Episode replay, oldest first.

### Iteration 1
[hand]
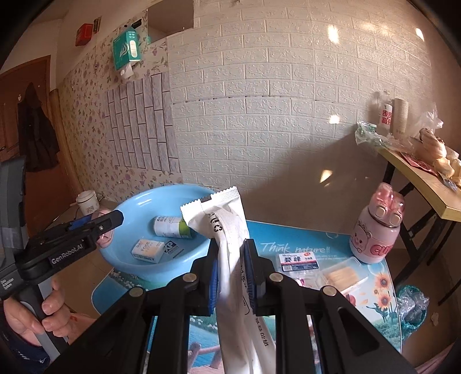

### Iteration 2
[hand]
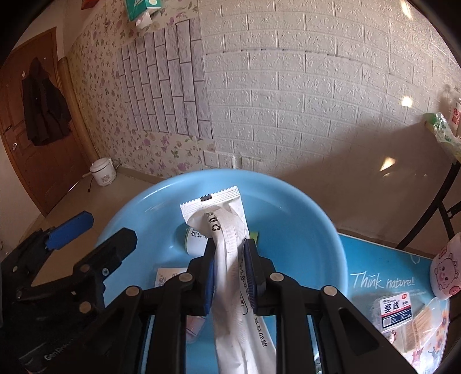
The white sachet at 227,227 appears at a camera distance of 119 mm.
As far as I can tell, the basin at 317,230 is 160 mm from the camera.
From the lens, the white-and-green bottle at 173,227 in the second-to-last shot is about 362 mm away.
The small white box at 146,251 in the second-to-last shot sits 317 mm from the camera.
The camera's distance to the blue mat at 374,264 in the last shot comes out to 197 mm.
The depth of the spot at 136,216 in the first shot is 366 mm.
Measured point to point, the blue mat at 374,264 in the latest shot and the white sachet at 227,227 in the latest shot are 261 mm apart.
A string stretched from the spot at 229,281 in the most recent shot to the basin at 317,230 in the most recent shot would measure 107 mm.
